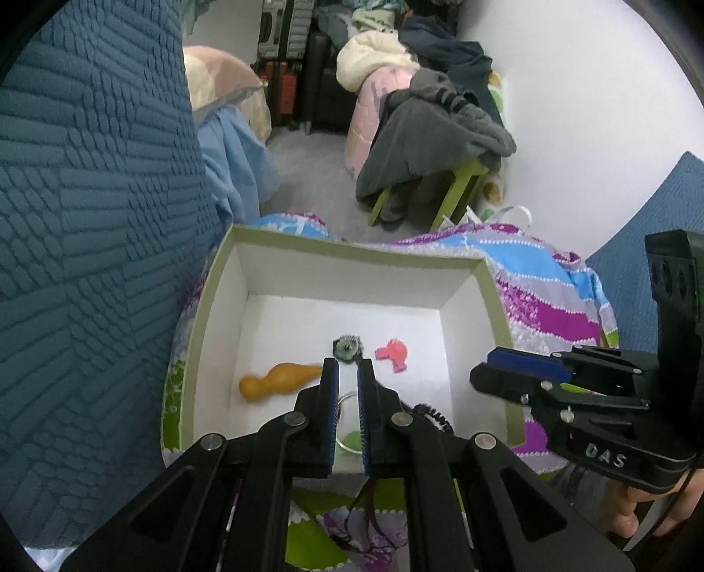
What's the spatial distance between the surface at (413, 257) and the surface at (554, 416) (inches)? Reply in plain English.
roughly 6.9 inches

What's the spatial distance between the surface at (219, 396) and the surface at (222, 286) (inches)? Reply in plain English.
roughly 3.6 inches

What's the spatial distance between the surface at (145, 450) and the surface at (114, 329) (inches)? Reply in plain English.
roughly 3.4 inches

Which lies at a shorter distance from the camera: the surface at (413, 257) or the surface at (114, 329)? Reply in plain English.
Should be the surface at (114, 329).

